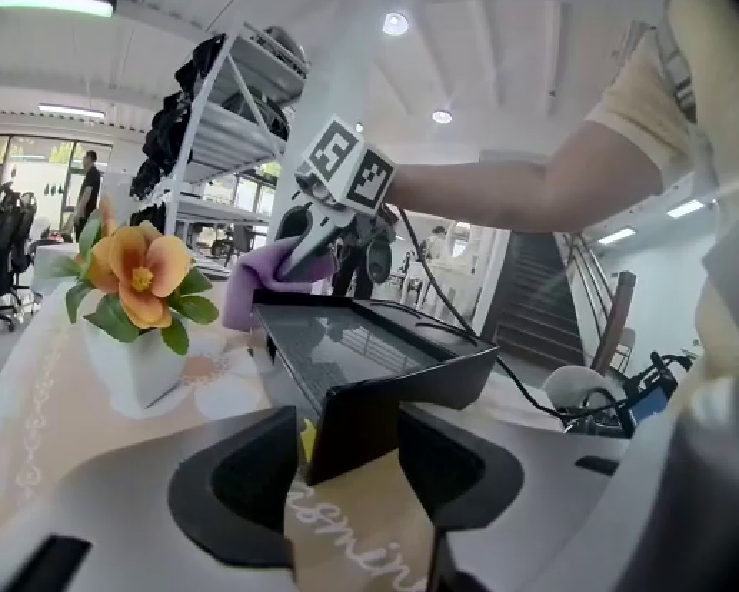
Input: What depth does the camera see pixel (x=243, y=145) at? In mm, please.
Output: Close to 961 millimetres.
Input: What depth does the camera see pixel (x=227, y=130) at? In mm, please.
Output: Close to 796 millimetres.
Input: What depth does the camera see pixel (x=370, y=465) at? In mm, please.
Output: Close to 137 millimetres.
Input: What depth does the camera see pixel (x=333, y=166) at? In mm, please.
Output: Close to 198 millimetres.
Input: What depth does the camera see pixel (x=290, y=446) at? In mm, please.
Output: Close to 76 millimetres.
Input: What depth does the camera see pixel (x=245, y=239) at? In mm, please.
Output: Close to 2812 millimetres.
